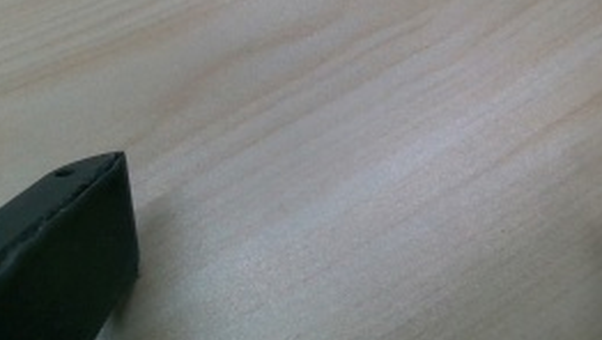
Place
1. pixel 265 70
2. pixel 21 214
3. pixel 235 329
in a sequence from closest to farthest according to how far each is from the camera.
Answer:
pixel 21 214
pixel 235 329
pixel 265 70

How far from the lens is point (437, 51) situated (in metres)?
0.123

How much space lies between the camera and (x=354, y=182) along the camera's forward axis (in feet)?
0.362

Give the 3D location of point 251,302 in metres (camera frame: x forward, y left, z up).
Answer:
(0.102, 0.010, -0.026)

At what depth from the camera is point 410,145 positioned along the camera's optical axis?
4.45 inches

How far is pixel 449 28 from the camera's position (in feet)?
0.411

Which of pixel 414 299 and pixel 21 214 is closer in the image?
pixel 21 214

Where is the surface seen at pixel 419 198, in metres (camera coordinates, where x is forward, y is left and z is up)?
(0.108, -0.026, -0.006)

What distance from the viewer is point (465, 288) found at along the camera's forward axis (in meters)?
0.101

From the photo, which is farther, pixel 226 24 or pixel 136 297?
pixel 226 24

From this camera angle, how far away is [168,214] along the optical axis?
4.31 inches

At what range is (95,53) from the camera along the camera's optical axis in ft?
0.415

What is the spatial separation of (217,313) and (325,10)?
0.079m

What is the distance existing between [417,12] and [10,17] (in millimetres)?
107

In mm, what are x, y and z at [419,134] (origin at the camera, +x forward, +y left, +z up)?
(114, -27, 8)

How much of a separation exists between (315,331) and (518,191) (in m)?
0.053

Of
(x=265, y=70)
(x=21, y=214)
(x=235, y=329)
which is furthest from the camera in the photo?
(x=265, y=70)

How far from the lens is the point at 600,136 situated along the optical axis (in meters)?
0.112

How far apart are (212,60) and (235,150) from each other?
0.026 m

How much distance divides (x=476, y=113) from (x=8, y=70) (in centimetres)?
11.5

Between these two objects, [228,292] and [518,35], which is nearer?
[228,292]

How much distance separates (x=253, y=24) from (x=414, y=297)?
78mm

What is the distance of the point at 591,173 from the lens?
0.109m
